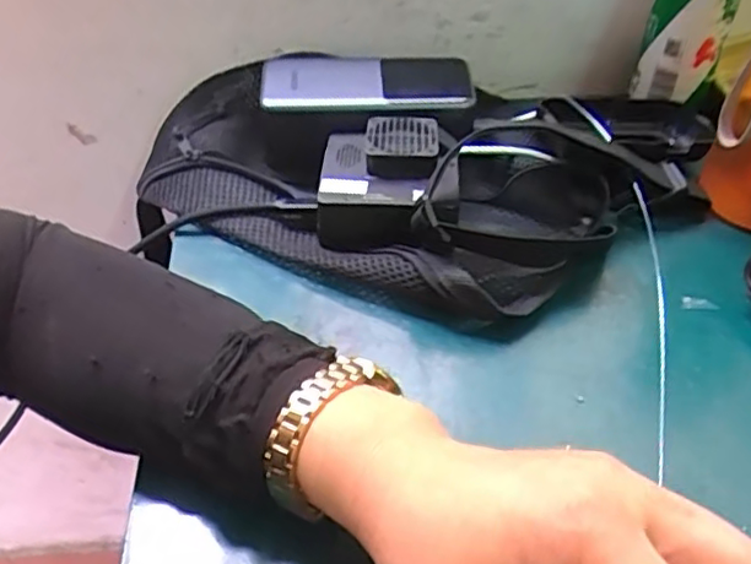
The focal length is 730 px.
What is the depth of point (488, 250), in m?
0.388
